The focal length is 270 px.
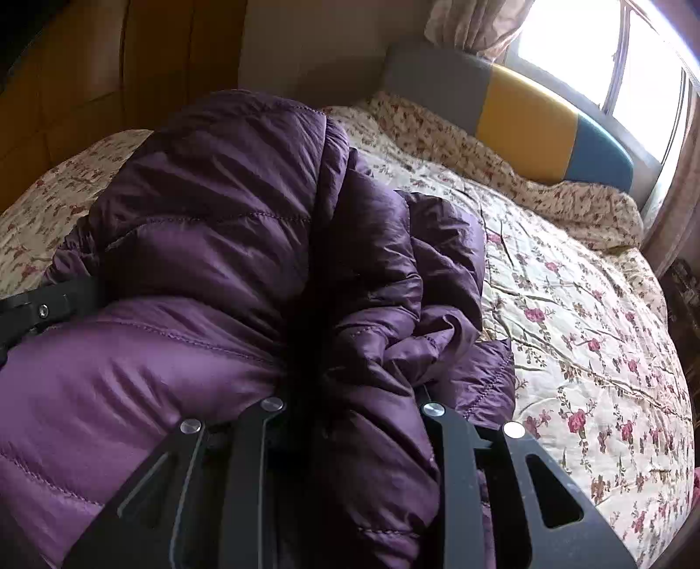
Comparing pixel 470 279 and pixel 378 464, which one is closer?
pixel 378 464

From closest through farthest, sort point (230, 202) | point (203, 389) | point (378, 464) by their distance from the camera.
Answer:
point (378, 464), point (203, 389), point (230, 202)

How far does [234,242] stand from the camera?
0.346 feet

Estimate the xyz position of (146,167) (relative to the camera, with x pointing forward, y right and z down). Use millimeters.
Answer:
(103, -110, -68)

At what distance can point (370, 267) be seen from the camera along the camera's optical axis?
110 mm

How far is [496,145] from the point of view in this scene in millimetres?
733

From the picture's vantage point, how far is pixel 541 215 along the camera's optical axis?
764mm

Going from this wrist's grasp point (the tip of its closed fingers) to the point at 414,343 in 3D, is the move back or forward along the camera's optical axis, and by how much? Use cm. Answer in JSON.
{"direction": "back", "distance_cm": 3.5}

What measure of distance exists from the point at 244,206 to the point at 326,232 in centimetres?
4.0

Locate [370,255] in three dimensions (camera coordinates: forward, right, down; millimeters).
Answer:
(111, 9, -16)

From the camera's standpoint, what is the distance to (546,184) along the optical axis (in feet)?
2.410

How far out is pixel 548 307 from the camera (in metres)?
0.222

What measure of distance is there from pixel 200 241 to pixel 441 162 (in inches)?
35.89

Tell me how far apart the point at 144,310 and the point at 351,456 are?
99 mm

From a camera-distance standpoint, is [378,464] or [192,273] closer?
[378,464]

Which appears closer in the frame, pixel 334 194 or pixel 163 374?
pixel 163 374

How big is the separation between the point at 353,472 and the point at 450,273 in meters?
0.092

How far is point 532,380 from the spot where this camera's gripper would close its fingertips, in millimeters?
143

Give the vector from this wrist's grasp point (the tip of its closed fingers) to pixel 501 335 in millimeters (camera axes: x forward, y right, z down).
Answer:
(55, 117, -3)

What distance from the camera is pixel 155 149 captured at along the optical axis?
10.9cm

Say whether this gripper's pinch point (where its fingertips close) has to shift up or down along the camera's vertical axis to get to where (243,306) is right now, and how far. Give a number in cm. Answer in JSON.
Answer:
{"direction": "up", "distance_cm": 3.1}

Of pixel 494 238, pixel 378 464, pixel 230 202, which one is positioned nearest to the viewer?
pixel 378 464

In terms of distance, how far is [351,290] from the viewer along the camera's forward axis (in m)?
0.112

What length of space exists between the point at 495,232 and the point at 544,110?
0.862 metres

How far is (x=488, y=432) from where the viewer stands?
0.225 ft

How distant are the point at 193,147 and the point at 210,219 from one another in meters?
0.044

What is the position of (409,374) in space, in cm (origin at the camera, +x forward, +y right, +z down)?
(8.7, 2.0, 2.8)
